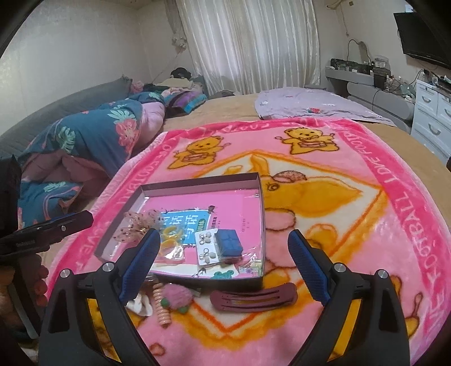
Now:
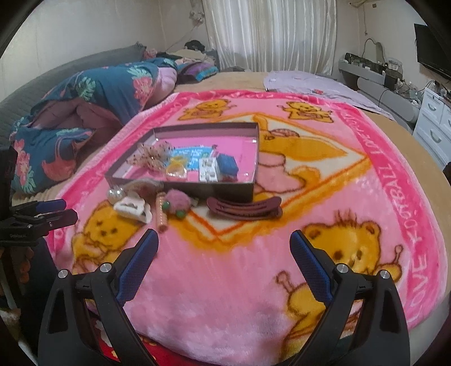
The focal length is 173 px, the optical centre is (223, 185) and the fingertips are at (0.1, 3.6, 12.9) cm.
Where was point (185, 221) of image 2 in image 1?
[189, 315]
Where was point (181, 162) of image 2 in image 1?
[175, 237]
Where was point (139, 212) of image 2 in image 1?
[138, 310]
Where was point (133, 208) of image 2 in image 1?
[130, 303]
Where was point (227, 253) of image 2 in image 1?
[239, 350]
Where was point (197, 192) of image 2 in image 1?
[197, 284]
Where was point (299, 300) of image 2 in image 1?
out of view
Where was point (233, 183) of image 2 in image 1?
[238, 276]
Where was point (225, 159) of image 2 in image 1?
[225, 238]
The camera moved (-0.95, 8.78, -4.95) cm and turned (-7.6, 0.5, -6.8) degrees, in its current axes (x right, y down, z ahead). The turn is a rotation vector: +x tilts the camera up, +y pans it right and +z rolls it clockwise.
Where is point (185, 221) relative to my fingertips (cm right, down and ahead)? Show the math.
Match in image 1: (189, 315)
Lens distortion: too large to triangulate
Depth by eye ≈ 24.7 cm
Right of the camera ≈ -5.6 cm
Down from the camera ≈ 5.3 cm
Offset = (right, down, depth) − fingertips = (-5.6, 5.3, 24.7) − (0.1, 3.6, 12.9) = (-5.7, 1.7, 11.8) cm
Between the fingers? no
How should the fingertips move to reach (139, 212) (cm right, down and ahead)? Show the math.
Match in image 1: (138, 310)
Lens distortion: too large to triangulate
Depth by eye ≈ 23.3 cm
Right of the camera ≈ -12.4 cm
Down from the camera ≈ 4.1 cm
Offset = (right, down, depth) − fingertips = (-12.4, 4.1, 23.3) − (0.1, 3.6, 12.9) = (-12.5, 0.5, 10.4) cm
Between the fingers? no
